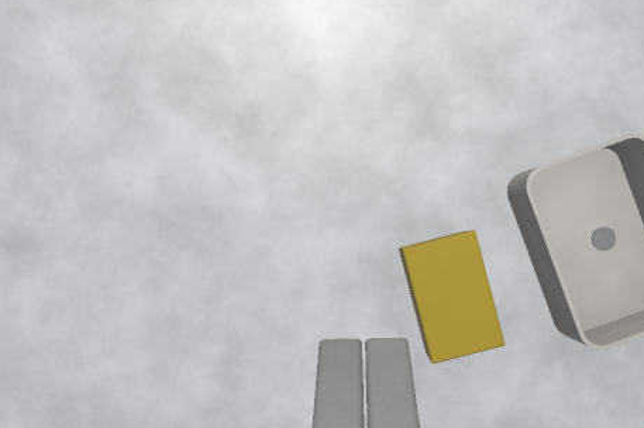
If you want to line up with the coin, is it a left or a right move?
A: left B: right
B
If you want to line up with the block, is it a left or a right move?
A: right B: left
A
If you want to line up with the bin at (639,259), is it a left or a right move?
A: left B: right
B
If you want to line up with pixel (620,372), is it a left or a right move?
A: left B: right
B
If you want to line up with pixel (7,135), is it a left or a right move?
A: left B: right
A
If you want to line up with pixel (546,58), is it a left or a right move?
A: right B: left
A
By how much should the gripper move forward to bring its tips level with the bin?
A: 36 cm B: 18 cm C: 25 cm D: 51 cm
C
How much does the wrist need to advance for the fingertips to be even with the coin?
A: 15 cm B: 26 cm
B
